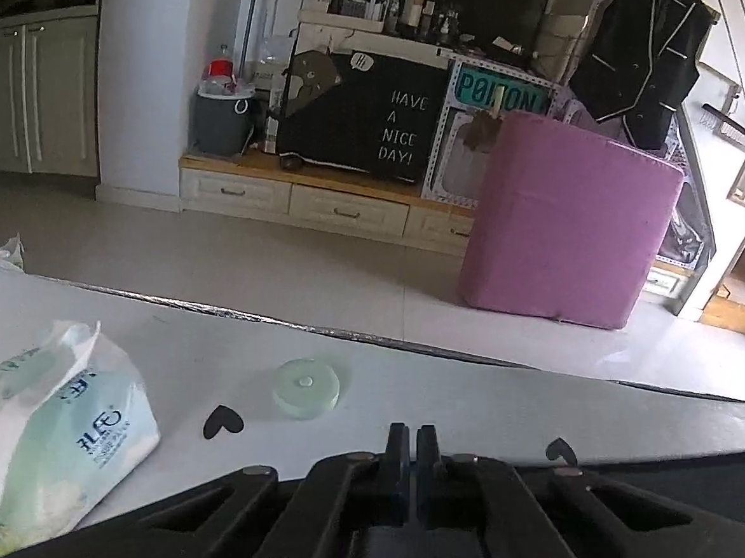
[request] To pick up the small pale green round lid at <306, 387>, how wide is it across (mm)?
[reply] My estimate is 51 mm.
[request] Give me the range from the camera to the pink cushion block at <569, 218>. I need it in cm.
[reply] Its depth is about 162.5 cm.
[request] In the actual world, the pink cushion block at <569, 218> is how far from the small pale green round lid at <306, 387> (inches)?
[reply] Roughly 59.0 in in a straight line.
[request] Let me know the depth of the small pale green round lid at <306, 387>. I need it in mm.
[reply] Roughly 338 mm from the viewpoint.
